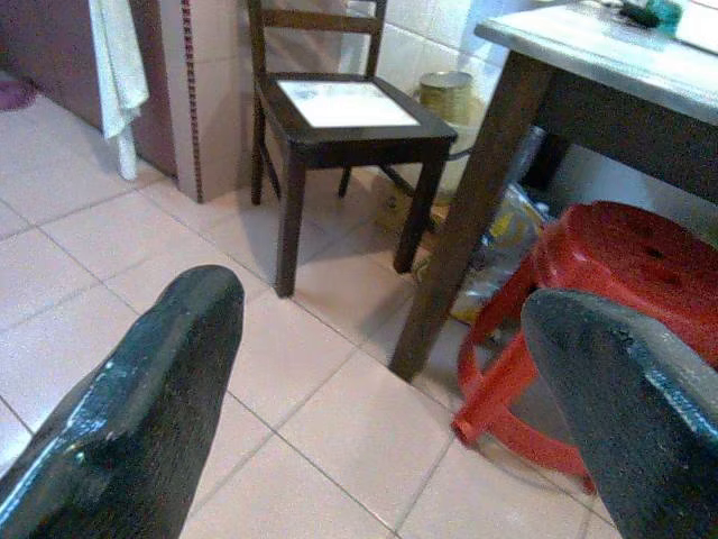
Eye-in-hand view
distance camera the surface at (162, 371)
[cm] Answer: Approx. 6.5 cm.
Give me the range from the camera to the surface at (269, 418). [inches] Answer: Approx. 34.6 in.
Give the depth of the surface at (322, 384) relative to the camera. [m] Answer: Approx. 0.948 m.
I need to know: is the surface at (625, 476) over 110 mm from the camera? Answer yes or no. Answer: No.
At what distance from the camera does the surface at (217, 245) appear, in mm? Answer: Approx. 1176 mm.
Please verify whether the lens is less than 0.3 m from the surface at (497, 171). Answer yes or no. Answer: No.
